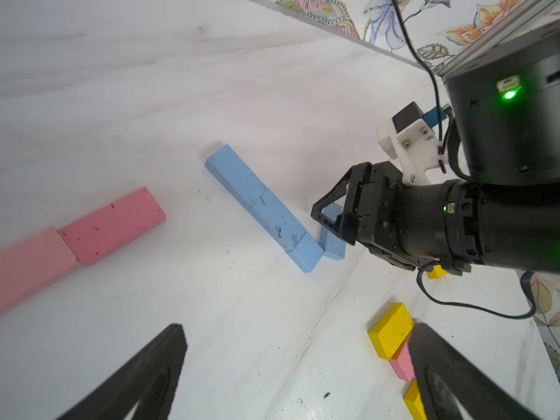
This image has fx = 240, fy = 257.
Q: Is the breadth of the light blue block at (307, 252) smaller than 5 centimetres? Return a boolean.
A: true
Q: From this photo, how wide is the pink block at (109, 228)? Tell me briefly.
A: About 3.0 centimetres, judging by the image.
Q: Which is closer: the pink block at (109, 228), the light blue block at (307, 252)? Answer in a sentence.
A: The nearer one is the pink block.
